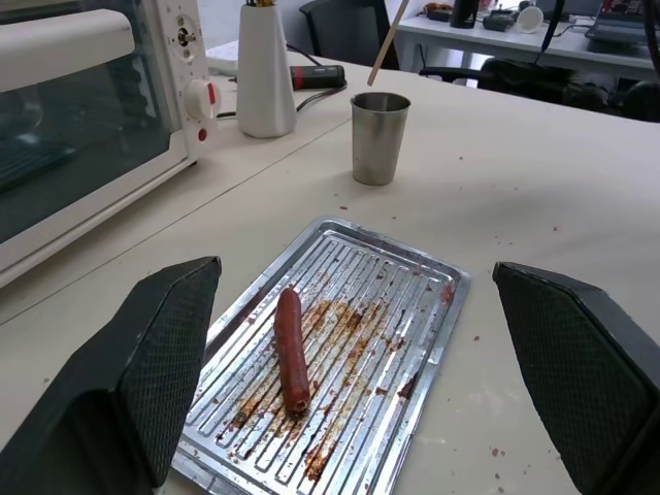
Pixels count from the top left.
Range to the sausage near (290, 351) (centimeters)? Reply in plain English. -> Looks like 25.5cm.
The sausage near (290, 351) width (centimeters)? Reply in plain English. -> I'd say 1.6cm.
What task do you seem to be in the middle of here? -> I seem to be handling food on a metal tray, perhaps to pick it up.
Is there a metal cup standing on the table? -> Yes, a silver-coloured one.
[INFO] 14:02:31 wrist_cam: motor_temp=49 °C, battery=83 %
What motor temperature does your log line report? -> The log line reports a motor temperature of 49 °C.
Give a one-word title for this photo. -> Cooking
